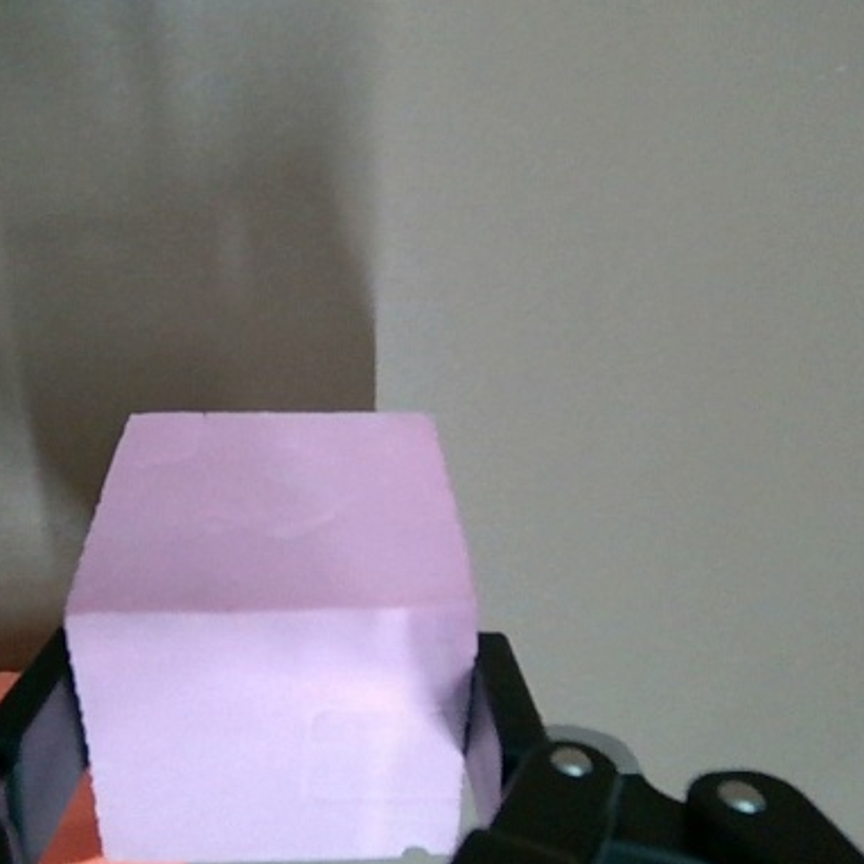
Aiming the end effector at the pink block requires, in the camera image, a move up.
